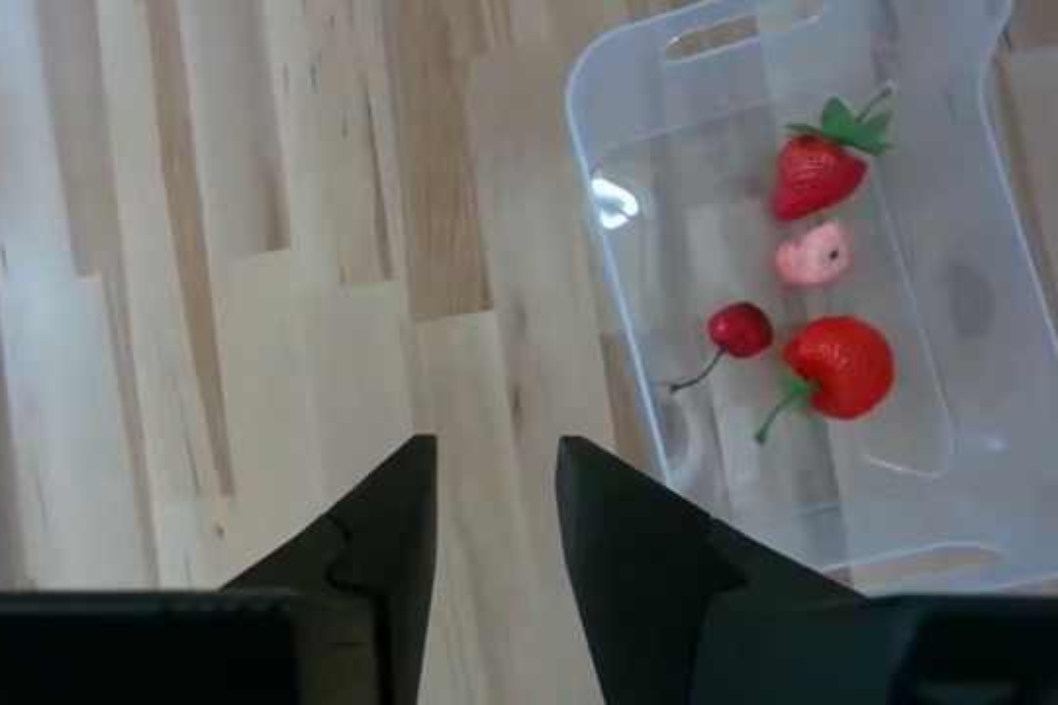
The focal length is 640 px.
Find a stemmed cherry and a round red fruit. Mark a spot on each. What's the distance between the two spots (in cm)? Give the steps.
Stemmed cherry: pixel (739, 326), depth ~ 26.3 cm
Round red fruit: pixel (839, 367), depth ~ 24.6 cm
Offset across the image ~ 3.6 cm
Depth offset = 26.3 - 24.6 = 1.7 cm
Distance = sqrt(offset across the image**2 + depth offset**2) = sqrt(3.6**2 + 1.7**2) = 4.0 cm
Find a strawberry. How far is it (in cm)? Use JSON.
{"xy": [819, 165], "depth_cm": 24.3}
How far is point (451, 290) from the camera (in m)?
0.291
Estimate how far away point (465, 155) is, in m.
0.291
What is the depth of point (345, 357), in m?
0.296
